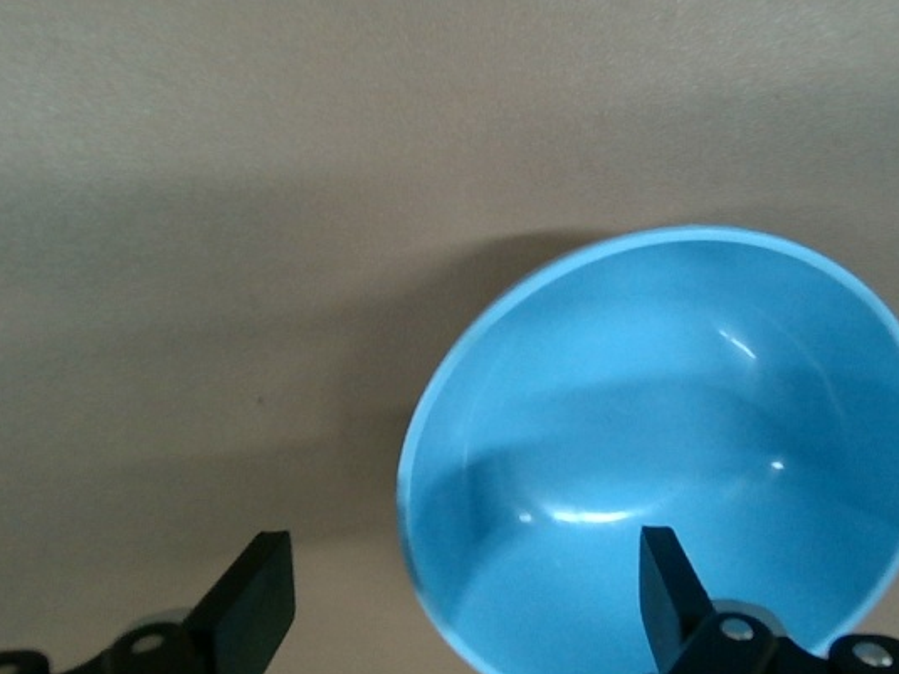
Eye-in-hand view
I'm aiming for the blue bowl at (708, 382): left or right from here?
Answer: right
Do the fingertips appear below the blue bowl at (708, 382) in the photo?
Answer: yes
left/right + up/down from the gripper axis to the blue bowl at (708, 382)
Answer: right 71 mm / up 35 mm
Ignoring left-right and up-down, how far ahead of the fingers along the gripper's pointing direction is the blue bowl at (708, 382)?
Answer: 36 mm
